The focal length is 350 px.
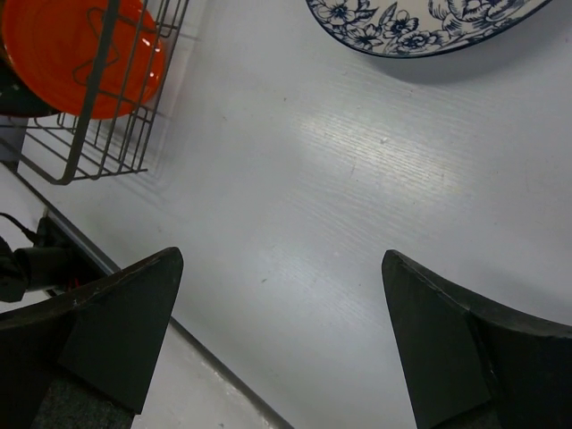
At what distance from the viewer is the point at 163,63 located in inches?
16.58

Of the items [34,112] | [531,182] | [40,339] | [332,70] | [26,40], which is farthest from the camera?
[34,112]

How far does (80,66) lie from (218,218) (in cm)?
22.2

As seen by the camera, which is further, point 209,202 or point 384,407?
point 209,202

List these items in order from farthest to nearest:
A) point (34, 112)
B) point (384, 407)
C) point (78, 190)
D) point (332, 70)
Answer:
point (78, 190) > point (34, 112) > point (332, 70) > point (384, 407)

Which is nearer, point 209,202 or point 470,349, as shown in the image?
point 470,349

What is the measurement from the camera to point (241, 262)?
366 millimetres

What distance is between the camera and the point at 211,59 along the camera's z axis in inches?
15.46

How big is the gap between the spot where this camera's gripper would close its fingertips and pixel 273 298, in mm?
207

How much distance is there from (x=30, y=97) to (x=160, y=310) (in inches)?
16.71

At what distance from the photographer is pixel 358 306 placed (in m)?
0.300

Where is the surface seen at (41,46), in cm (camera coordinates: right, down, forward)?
(-25.6, -16.7, 35.2)

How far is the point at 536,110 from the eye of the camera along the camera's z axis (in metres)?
0.238

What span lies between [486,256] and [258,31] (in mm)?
300

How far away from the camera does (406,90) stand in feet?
0.929

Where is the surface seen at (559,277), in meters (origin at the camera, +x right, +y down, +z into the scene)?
(0.176, 0.043, 0.230)

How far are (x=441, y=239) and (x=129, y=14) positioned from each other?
39.6 cm

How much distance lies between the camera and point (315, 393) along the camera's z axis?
1.050 ft

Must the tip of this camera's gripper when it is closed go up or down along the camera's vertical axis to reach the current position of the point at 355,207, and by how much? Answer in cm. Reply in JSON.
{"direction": "up", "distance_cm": 2.3}

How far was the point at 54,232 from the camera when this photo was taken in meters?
0.544

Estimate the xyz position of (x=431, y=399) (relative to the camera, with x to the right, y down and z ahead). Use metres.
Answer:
(0.038, 0.052, 0.096)

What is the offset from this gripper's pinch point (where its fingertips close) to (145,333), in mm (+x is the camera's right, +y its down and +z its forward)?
(-43, 21, -35)

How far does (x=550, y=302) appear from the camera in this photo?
0.760 ft

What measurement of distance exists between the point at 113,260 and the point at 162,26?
308 mm

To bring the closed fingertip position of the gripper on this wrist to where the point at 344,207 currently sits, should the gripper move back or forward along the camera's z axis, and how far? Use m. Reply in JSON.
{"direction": "forward", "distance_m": 0.160}

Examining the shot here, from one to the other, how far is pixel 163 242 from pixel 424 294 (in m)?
0.383

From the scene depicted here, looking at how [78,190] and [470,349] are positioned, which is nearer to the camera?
[470,349]
